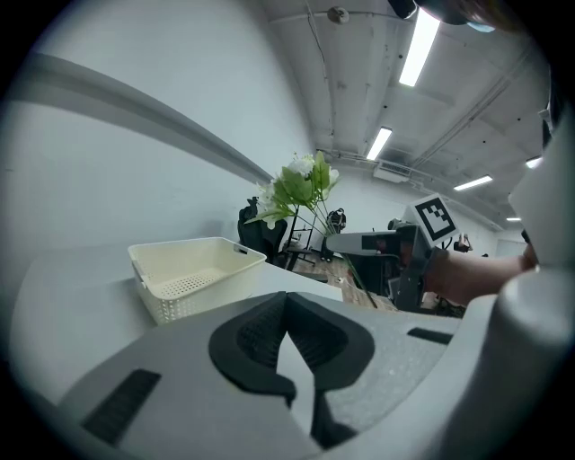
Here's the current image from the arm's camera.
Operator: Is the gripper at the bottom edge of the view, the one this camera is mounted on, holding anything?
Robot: No, there is nothing between its jaws.
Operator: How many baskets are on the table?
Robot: There is one basket on the table.
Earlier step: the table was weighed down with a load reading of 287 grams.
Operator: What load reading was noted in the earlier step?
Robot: 287 grams
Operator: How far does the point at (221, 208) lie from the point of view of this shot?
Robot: Approximately 48.2 inches.
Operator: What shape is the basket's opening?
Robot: The basket's opening is roughly rectangular with rounded corners.
